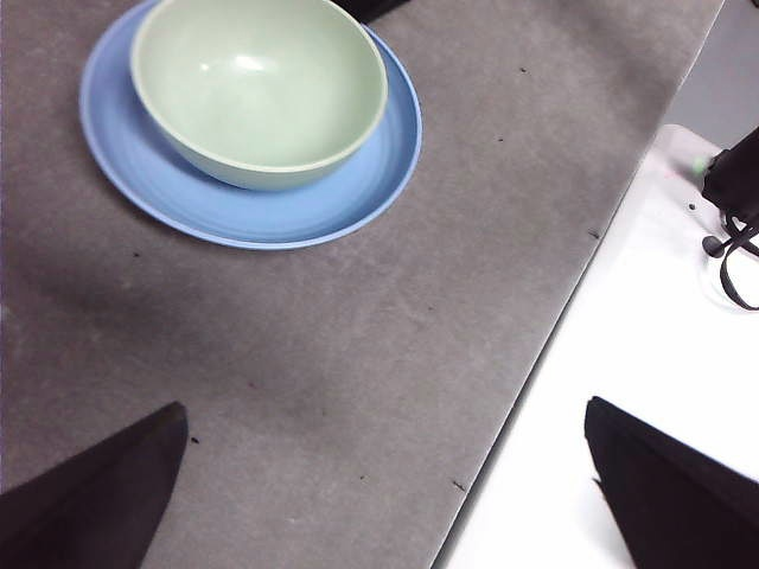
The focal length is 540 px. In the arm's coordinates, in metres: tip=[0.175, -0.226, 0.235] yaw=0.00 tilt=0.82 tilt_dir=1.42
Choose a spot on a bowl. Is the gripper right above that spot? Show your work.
Bowl: at (255, 89)
Where the gripper would land: (335, 493)
Error right in the image ≈ -0.068 m
Error up in the image ≈ 0.267 m
Image right, in the arm's axes = (cos(yaw), sin(yaw)) = (cos(0.00), sin(0.00)) = (1.000, 0.000)
Image up, in the arm's axes = (-sin(yaw), cos(yaw)) = (0.000, 1.000)
Move = error right * image right + error up * image up = -0.068 * (1.000, 0.000) + 0.267 * (0.000, 1.000) = (-0.068, 0.267) m
Goal = tip + move = (0.175, -0.226) + (-0.068, 0.267) = (0.107, 0.041) m
Distance to move = sqrt((-0.068)^2 + 0.267^2) = 0.276 m
Lined up (within 0.02 m)? 0.276 >= 0.02, so no
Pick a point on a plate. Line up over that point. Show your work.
Plate: at (285, 203)
Where the gripper would land: (335, 493)
Error right in the image ≈ -0.042 m
Error up in the image ≈ 0.184 m
Image right, in the arm's axes = (cos(yaw), sin(yaw)) = (cos(0.00), sin(0.00)) = (1.000, 0.000)
Image up, in the arm's axes = (-sin(yaw), cos(yaw)) = (0.000, 1.000)
Move = error right * image right + error up * image up = -0.042 * (1.000, 0.000) + 0.184 * (0.000, 1.000) = (-0.042, 0.184) m
Goal = tip + move = (0.175, -0.226) + (-0.042, 0.184) = (0.133, -0.042) m
Distance to move = sqrt((-0.042)^2 + 0.184^2) = 0.189 m
Lined up already (within 0.02 m)? 0.189 >= 0.02, so no
